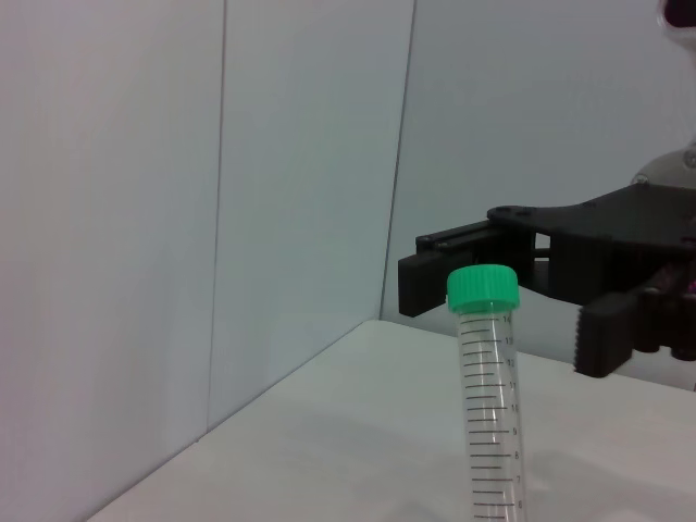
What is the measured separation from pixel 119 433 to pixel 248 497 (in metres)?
0.101

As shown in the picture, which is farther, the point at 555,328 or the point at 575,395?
the point at 555,328

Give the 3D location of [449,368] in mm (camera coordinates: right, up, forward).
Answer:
(121, -116, 738)

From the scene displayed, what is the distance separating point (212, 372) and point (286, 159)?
0.191 m

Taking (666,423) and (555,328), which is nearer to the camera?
(666,423)

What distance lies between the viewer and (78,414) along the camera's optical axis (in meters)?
0.411

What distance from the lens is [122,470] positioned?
462 mm

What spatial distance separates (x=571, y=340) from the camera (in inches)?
31.30

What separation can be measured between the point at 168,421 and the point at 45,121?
249 mm

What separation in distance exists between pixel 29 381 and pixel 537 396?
50.0cm

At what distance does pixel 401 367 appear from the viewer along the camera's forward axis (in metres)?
0.727

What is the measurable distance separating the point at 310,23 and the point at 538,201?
35.5cm

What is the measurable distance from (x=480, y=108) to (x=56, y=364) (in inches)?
22.22

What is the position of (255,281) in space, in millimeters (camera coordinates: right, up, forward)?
(-74, -15, 570)

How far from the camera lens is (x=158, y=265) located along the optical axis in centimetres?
44.7

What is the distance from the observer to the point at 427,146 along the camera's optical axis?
0.813 meters

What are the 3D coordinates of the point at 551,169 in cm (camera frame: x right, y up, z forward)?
(24.1, 10.8, 75.9)

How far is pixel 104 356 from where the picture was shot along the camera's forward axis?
421 mm

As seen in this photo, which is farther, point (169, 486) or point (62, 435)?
point (169, 486)

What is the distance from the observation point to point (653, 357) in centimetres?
76.3

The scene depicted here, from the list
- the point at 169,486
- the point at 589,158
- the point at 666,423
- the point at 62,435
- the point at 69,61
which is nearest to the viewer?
the point at 69,61

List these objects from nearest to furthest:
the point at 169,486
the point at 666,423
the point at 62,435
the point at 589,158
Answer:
1. the point at 62,435
2. the point at 169,486
3. the point at 666,423
4. the point at 589,158

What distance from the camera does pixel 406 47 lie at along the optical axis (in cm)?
77.3
